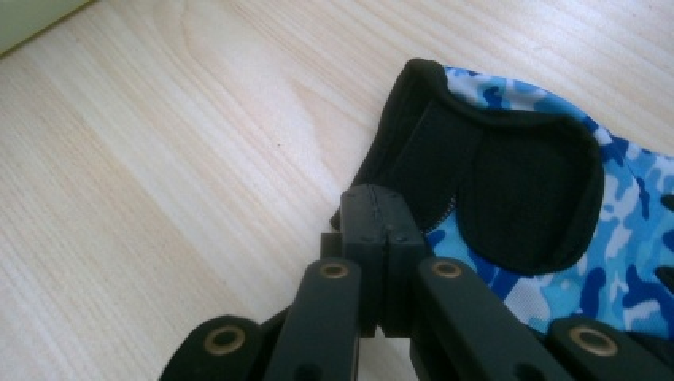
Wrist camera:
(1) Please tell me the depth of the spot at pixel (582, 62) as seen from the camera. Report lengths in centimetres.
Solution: around 14.5 cm
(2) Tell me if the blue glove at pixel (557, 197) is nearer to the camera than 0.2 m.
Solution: yes
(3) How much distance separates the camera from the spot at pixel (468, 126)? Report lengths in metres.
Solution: around 0.114 m
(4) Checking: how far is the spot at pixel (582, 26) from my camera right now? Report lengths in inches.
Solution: around 6.0 in
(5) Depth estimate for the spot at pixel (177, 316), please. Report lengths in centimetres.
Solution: around 11.0 cm
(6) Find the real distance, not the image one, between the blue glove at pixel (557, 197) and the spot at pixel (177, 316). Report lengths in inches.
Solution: around 4.8 in
